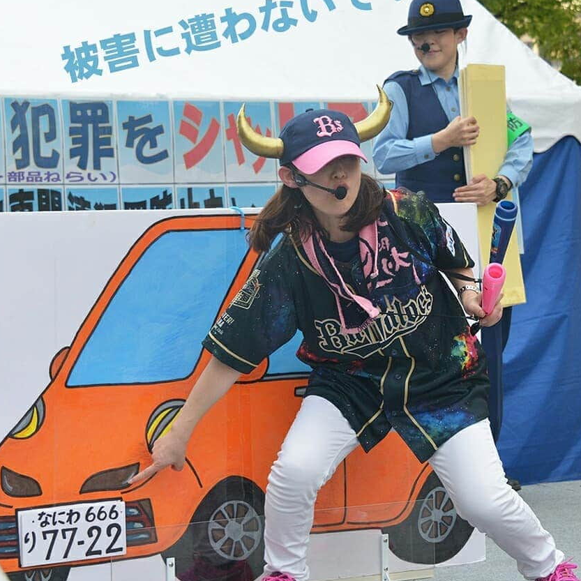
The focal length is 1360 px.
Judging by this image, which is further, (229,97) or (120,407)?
(229,97)

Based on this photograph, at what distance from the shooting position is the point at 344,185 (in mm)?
3861

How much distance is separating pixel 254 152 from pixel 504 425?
9.01ft

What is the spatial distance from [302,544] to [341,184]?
42.0 inches

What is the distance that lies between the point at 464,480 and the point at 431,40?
2001 mm

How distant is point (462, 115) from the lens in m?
5.19

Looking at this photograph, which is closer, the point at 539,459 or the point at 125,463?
the point at 125,463

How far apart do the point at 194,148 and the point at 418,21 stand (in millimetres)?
1183

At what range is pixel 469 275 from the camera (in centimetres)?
412

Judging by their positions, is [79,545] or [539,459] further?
[539,459]

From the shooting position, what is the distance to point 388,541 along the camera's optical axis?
4.31m

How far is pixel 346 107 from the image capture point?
240 inches

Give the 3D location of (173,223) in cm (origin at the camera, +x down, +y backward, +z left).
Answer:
(-20, -403, 35)

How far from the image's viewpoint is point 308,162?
3.84 meters

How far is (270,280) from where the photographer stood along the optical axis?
3.92 meters

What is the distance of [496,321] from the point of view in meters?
4.13

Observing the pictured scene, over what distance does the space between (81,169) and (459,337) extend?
2.16 meters

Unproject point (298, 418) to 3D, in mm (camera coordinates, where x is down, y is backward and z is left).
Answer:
(377, -4007, -25)

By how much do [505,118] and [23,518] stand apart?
253 cm

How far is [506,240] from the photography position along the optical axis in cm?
443

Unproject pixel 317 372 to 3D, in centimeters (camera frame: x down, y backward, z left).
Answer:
(25, -410, -8)
